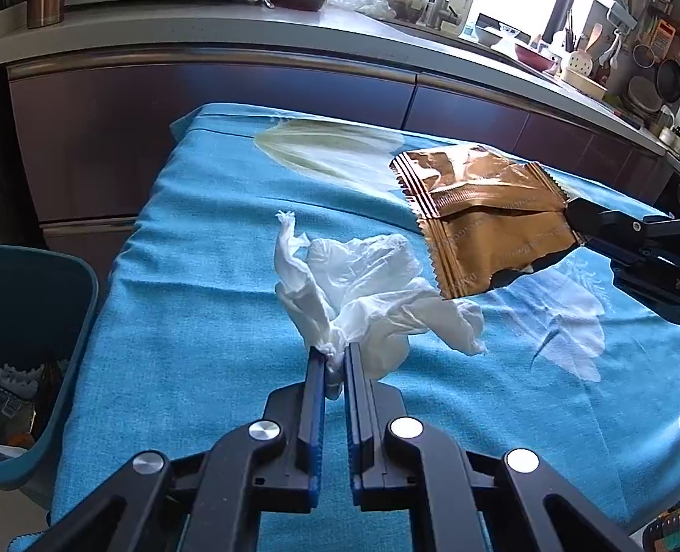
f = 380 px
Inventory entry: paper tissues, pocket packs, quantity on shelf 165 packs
- Which of pixel (500, 230) or pixel (348, 4) is the shorter distance from the camera?
- pixel (500, 230)
- Pixel (74, 231) is how far from the camera?
- 60 cm
- Need to know how much deeper the kitchen counter seen at (266, 41) is than the crumpled white tissue seen at (364, 292).
- 36 cm
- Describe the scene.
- A dark gripper holds a crumpled white tissue above a surface covered in blue floral cloth, while another dark gripper at the right holds a shiny copper-coloured wrapper. A teal bin with some rubbish in it stands at the left. Behind are kitchen cabinets and a counter, with utensils and pans hanging at the upper right.
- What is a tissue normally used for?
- It is normally used for wiping up small messes or blowing the nose.
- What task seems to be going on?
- Rubbish seems to be getting cleared off the covered surface, probably into a bin.
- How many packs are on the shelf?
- 165 packs
- Please report the distance between the lens and the blue tablecloth seen at (205, 329).
- 19 cm
